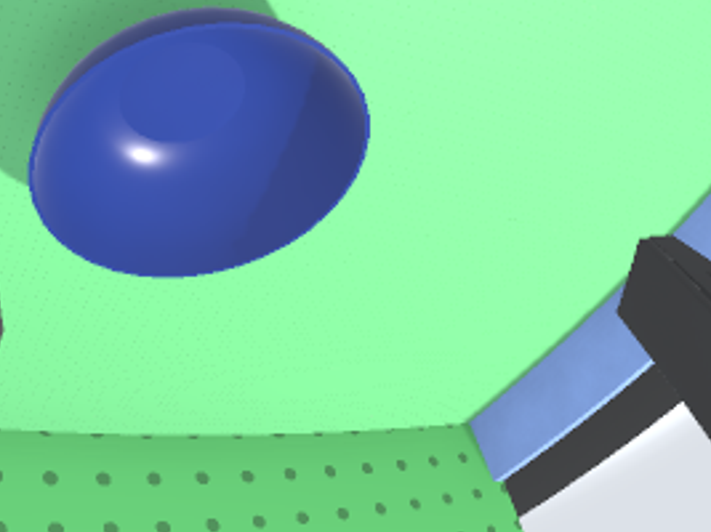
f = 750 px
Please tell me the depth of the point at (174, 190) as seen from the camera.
around 19.2 in
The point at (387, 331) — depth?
around 31.0 in
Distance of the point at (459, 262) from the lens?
around 28.6 in
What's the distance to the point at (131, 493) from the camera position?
around 29.7 in
